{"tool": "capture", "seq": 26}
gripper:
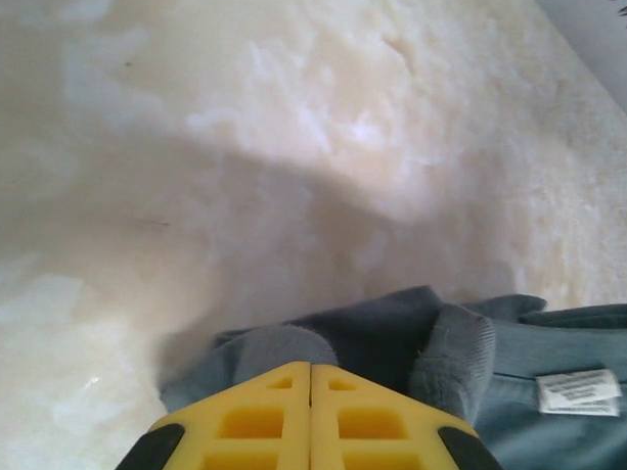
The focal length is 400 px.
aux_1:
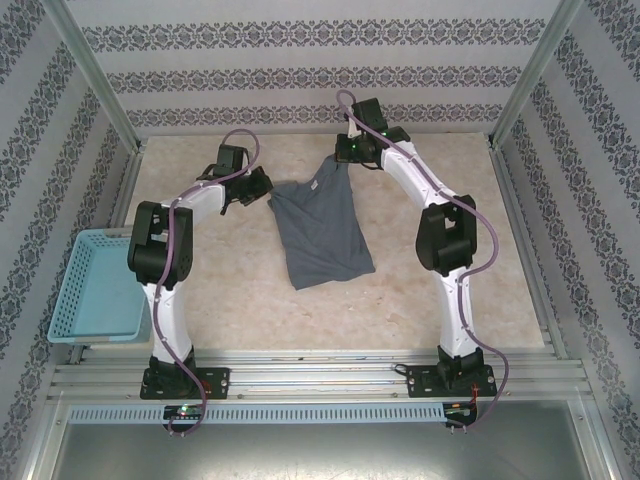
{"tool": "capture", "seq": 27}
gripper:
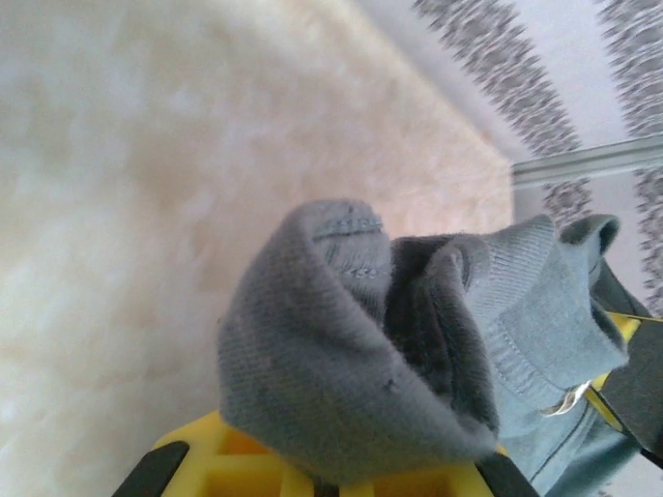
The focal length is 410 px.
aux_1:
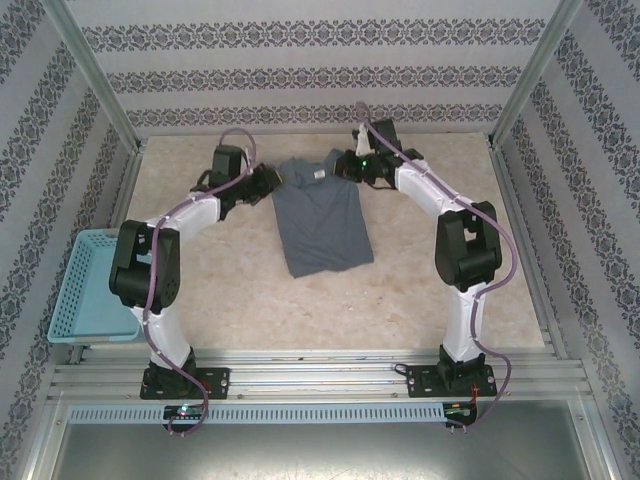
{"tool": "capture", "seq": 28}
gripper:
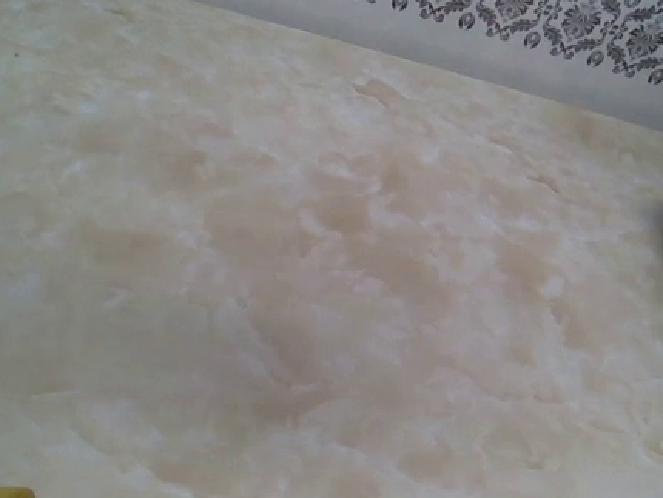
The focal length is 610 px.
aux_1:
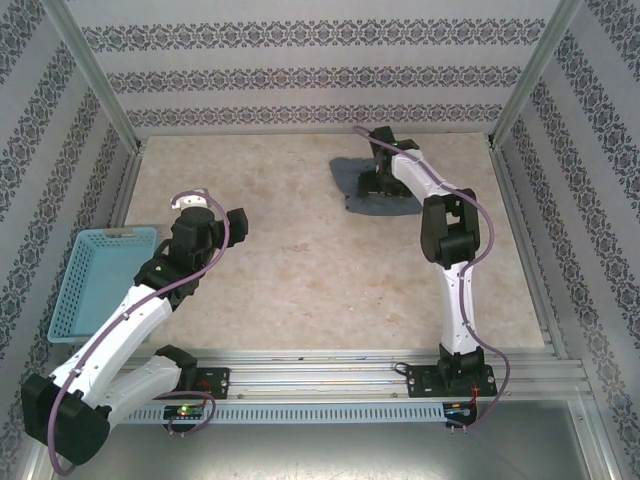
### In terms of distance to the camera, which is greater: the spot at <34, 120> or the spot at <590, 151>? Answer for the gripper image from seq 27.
The spot at <590, 151>

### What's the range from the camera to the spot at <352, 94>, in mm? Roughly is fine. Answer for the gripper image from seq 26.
About 187 millimetres

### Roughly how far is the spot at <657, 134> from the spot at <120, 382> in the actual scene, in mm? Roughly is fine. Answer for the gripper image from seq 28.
About 514 millimetres

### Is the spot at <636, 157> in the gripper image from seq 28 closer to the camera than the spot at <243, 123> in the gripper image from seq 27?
Nope

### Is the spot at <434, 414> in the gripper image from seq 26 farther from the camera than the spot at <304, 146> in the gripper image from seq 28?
Nope

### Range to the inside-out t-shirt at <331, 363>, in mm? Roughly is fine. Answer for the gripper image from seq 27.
About 56 millimetres

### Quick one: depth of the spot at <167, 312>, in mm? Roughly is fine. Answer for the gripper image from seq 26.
About 133 millimetres

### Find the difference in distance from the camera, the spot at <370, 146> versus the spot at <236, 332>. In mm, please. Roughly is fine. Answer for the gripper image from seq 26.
About 45 millimetres

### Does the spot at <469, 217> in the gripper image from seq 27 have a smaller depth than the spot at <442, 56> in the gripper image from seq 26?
Nope

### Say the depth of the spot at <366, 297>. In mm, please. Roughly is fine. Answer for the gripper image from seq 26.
About 192 millimetres

